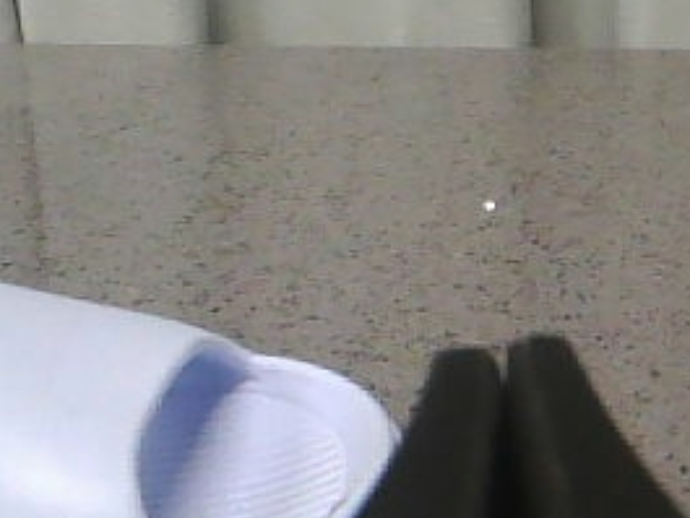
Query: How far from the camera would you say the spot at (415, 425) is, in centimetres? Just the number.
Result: 9.9
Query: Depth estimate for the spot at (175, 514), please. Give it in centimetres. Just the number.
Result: 26.9
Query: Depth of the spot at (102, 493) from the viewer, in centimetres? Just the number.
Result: 24.4
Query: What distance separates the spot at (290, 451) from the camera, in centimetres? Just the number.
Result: 28.9
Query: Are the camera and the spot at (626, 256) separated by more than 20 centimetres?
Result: Yes
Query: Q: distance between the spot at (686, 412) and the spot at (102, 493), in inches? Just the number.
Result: 5.9
